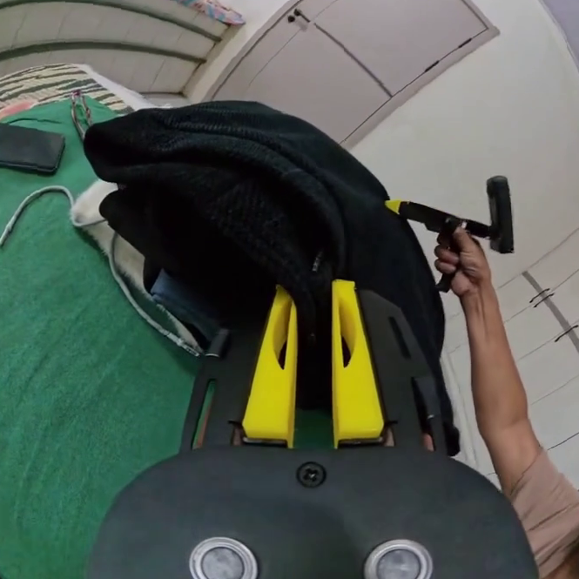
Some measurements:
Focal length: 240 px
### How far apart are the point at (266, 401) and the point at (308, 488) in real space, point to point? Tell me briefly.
Just about 3.1 centimeters.

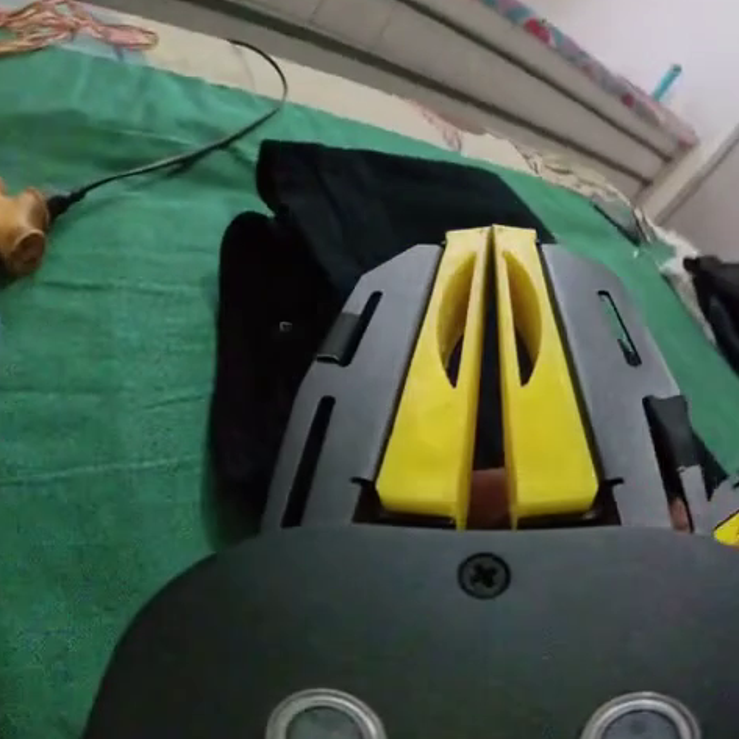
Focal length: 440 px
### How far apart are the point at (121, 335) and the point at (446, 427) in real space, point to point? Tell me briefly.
Just about 32.3 centimeters.

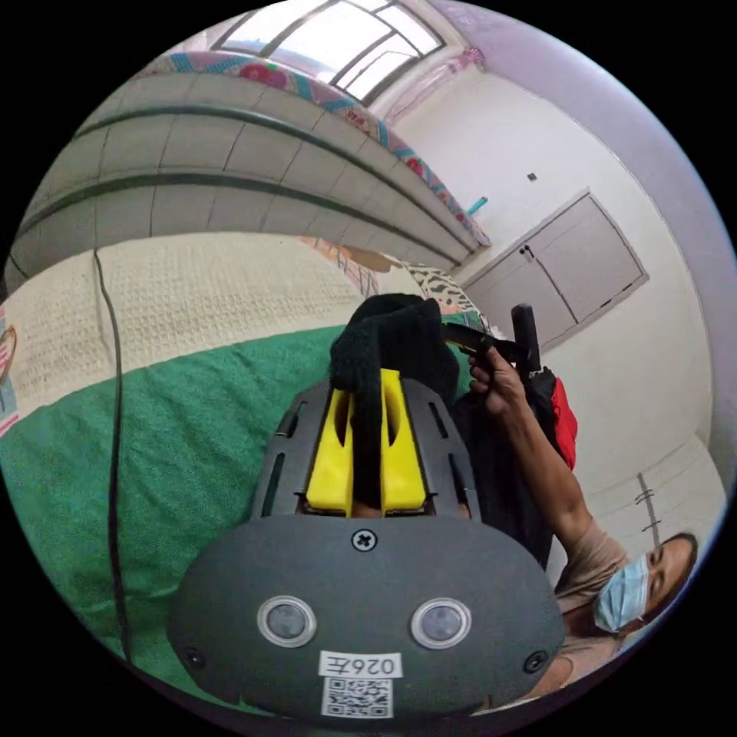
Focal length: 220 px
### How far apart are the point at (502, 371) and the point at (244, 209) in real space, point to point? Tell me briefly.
Just about 112.0 centimeters.

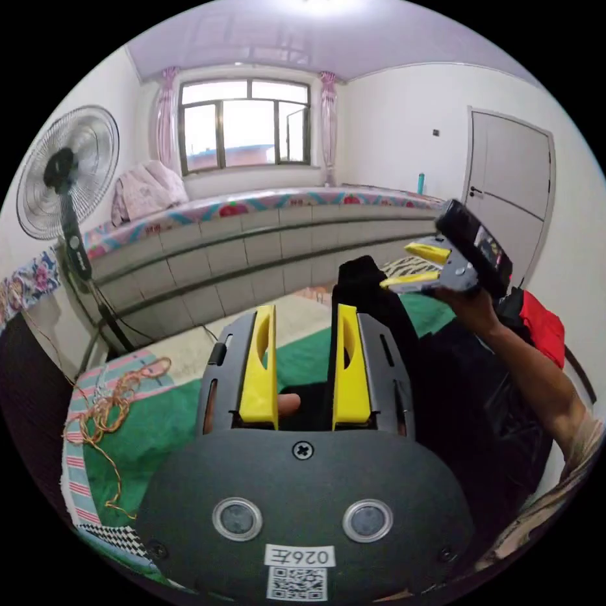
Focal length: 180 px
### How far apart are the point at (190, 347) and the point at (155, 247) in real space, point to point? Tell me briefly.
Just about 72.9 centimeters.

